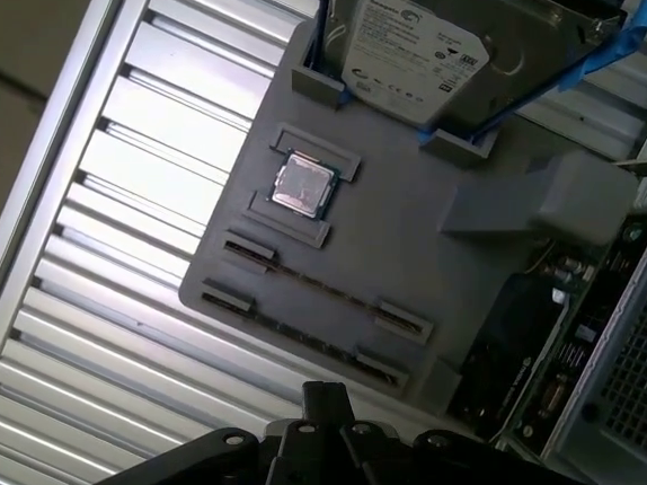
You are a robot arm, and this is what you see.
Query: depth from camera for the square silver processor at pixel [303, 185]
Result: 28.4 centimetres
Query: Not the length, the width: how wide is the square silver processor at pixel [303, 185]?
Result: 3.7 centimetres
